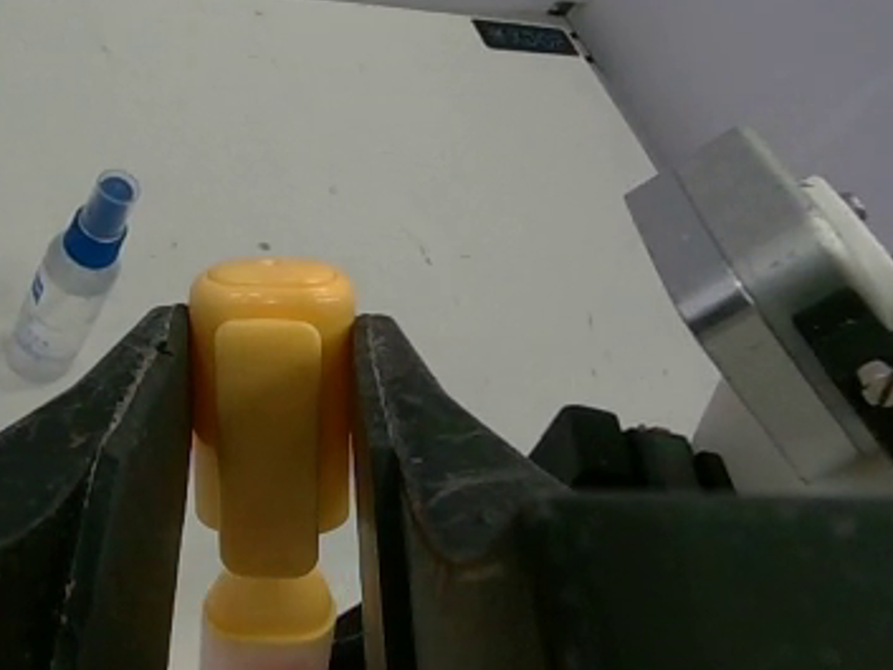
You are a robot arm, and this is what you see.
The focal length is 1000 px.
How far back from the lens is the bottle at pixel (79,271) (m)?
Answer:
Approximately 0.402 m.
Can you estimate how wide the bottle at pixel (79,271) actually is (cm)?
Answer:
Approximately 2.9 cm.
